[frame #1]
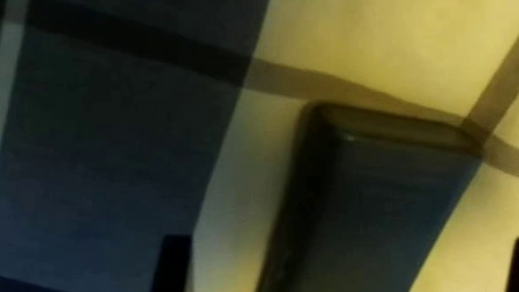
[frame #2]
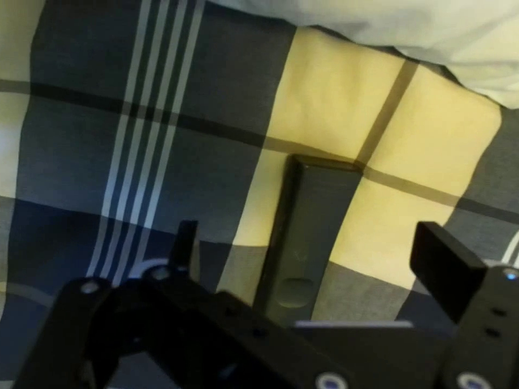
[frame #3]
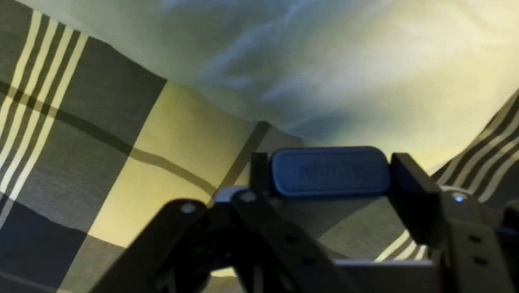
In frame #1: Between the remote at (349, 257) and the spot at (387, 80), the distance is 5.3cm.
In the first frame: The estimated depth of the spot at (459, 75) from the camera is 19.2cm.
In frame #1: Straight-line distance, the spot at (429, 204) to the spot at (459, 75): 3.8cm.
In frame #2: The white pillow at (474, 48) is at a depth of 23.0cm.
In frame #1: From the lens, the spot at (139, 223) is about 19.5cm away.
